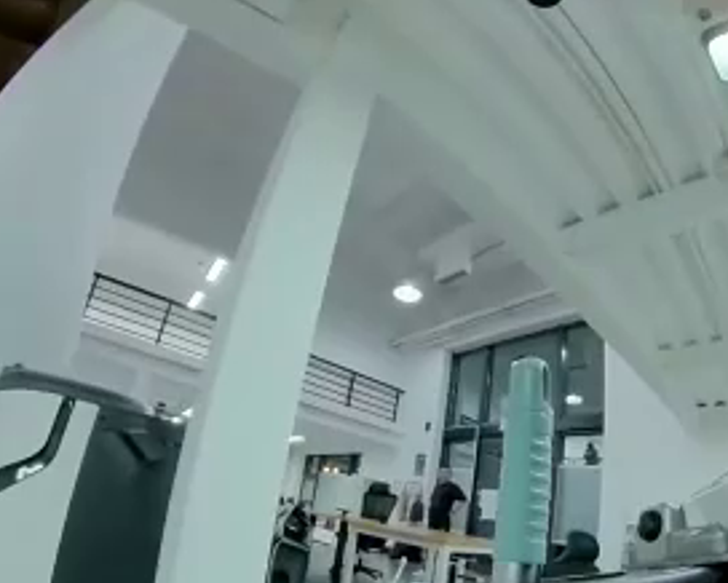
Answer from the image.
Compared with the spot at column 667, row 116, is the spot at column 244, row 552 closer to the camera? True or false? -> True.
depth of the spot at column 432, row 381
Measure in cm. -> Around 710cm.
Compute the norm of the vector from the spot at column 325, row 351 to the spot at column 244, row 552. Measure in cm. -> Around 630cm.
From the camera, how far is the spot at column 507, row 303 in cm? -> Around 673cm.
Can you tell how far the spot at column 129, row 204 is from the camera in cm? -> Around 597cm.
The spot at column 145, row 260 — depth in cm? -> Around 628cm.
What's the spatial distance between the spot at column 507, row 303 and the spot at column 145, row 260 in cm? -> Around 596cm.
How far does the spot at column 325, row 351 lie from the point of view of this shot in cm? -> Around 698cm.
